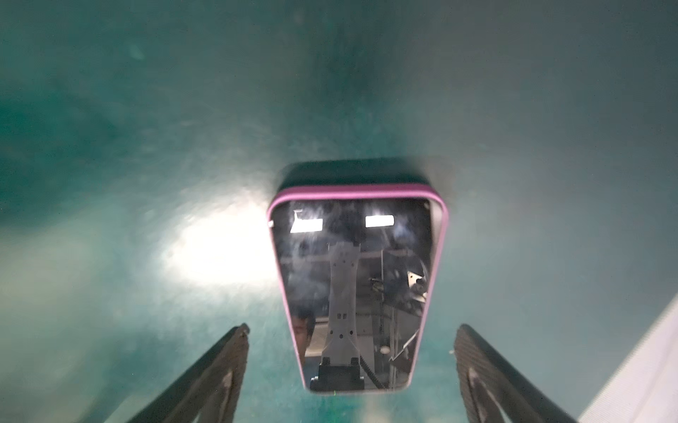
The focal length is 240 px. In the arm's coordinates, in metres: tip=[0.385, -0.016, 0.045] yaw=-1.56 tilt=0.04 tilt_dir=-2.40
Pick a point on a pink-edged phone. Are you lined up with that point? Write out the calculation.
Pink-edged phone: at (352, 286)
Where the gripper would land: (346, 291)
Error right in the image ≈ 0.003 m
Error up in the image ≈ 0.003 m
Image right, in the arm's axes = (cos(yaw), sin(yaw)) = (cos(-1.56), sin(-1.56)) = (0.011, -1.000)
Image up, in the arm's axes = (-sin(yaw), cos(yaw)) = (1.000, 0.011)
Move = error right × image right + error up × image up = 0.003 × (0.011, -1.000) + 0.003 × (1.000, 0.011) = (0.003, -0.003) m
Goal = tip + move = (0.385, -0.016) + (0.003, -0.003) = (0.388, -0.019) m
Distance to move = √(0.003² + (-0.003)²) = 0.004 m
Lined up (within 0.02 m)? 0.004 < 0.02, so yes
